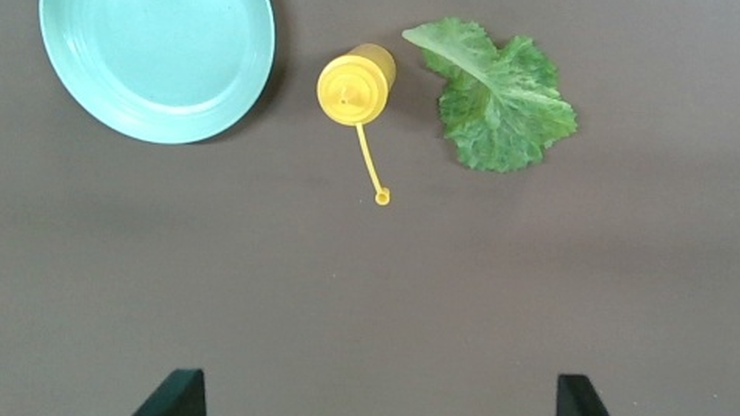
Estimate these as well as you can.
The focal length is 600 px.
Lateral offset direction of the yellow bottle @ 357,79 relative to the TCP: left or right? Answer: Left for the yellow bottle @ 357,79.
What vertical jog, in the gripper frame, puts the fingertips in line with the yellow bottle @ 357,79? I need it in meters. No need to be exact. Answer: Go 0.09 m up.
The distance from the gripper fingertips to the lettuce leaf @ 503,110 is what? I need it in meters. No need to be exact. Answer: About 0.39 m straight-line.
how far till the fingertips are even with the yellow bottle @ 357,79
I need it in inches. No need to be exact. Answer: About 9 in along the axis.
